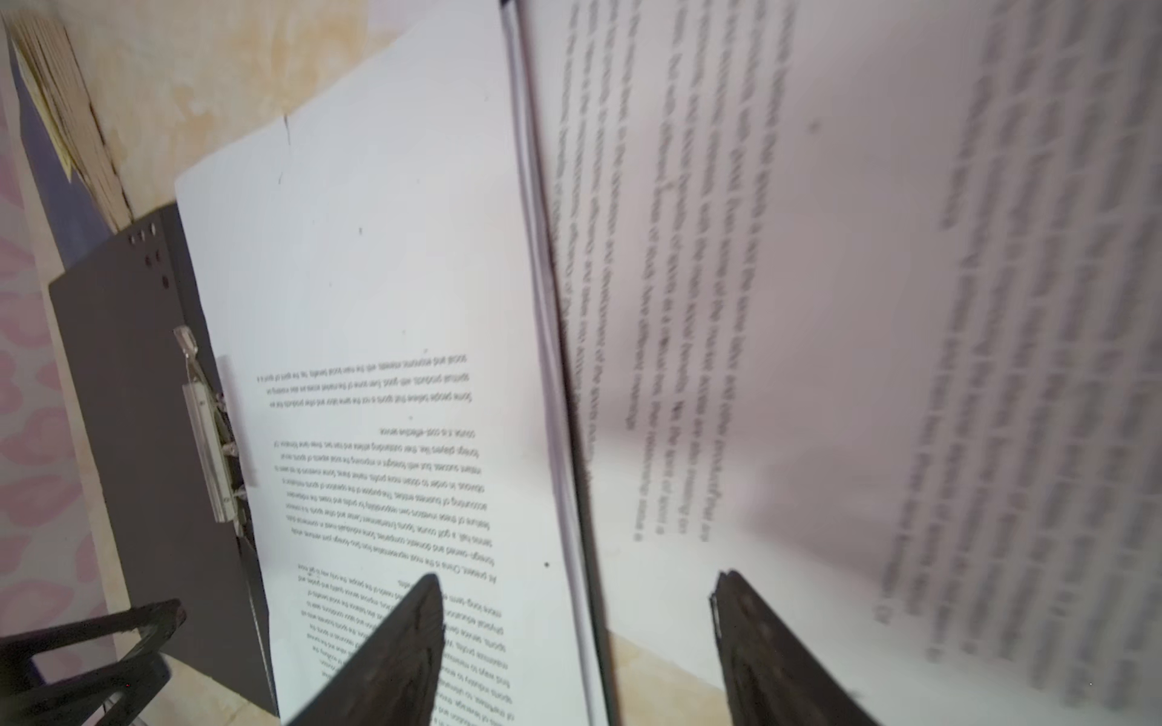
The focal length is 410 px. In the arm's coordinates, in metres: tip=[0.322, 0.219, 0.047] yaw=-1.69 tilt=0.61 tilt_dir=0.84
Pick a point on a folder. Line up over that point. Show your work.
Folder: at (120, 389)
Spot straight below the gripper: (631, 524)
Error right in the image ≈ -0.400 m
Error up in the image ≈ 0.007 m
Image right, in the arm's axes = (cos(yaw), sin(yaw)) = (cos(-1.69), sin(-1.69)) = (-0.119, -0.993)
Image up, in the arm's axes = (-sin(yaw), cos(yaw)) = (0.993, -0.119)
Move = error right · image right + error up · image up = -0.400 · (-0.119, -0.993) + 0.007 · (0.993, -0.119) = (0.055, 0.396) m
Target = tip + move = (0.322, 0.219) + (0.055, 0.396) = (0.377, 0.615) m
Distance to move = √(0.055² + 0.396²) = 0.400 m
Lined up before the move (within 0.02 m)? 0.400 ≥ 0.02, so no
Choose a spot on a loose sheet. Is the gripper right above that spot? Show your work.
Loose sheet: at (881, 283)
Spot straight below the gripper: (631, 524)
Error right in the image ≈ 0.057 m
Error up in the image ≈ 0.067 m
Image right, in the arm's axes = (cos(yaw), sin(yaw)) = (cos(-1.69), sin(-1.69)) = (-0.119, -0.993)
Image up, in the arm's axes = (-sin(yaw), cos(yaw)) = (0.993, -0.119)
Move = error right · image right + error up · image up = 0.057 · (-0.119, -0.993) + 0.067 · (0.993, -0.119) = (0.060, -0.065) m
Target = tip + move = (0.322, 0.219) + (0.060, -0.065) = (0.382, 0.154) m
Distance to move = √(0.060² + (-0.065)²) = 0.088 m
Lined up (within 0.02 m)? 0.088 ≥ 0.02, so no
